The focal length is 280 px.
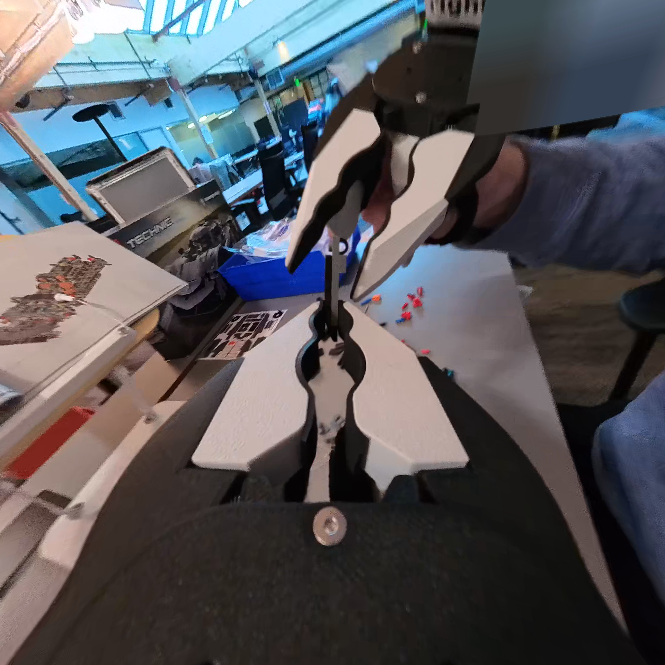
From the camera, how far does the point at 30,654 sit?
0.040 meters

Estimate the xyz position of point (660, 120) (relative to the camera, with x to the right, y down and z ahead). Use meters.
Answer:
(2.692, -1.737, 2.288)

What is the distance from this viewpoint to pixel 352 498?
0.908 feet

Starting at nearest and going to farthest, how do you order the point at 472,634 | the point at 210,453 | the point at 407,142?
the point at 472,634, the point at 210,453, the point at 407,142

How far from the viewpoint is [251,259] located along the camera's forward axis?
0.674m

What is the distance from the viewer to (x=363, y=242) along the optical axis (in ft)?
2.384

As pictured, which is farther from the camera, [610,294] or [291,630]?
[610,294]

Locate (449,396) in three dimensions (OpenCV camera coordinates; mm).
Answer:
(33, 18, 80)

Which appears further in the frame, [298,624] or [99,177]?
[99,177]

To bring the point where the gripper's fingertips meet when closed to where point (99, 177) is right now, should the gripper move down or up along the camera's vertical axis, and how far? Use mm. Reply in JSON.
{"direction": "up", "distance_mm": 401}

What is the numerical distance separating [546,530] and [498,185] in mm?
246

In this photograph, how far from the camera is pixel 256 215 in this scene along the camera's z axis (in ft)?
8.408

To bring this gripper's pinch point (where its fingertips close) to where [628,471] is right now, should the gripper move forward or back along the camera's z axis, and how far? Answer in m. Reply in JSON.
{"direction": "forward", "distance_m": 0.092}

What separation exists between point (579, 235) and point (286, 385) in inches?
12.01

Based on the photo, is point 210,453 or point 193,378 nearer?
point 210,453

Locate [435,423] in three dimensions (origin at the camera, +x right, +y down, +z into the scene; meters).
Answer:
(0.027, 0.023, 0.072)

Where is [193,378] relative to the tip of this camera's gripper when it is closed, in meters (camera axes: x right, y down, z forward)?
(-0.267, 0.104, 0.384)

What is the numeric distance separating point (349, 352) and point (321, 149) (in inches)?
4.91

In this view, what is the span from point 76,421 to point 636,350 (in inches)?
103.43

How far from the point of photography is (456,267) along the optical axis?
521mm

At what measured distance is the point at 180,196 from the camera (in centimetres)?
62.0

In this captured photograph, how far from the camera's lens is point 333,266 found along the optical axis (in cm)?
12.5

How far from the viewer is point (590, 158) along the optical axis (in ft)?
0.745

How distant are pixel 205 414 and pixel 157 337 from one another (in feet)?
1.960

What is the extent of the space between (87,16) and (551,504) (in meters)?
5.244

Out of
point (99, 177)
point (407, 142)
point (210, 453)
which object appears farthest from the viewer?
point (99, 177)

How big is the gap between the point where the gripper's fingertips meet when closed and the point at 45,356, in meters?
0.347
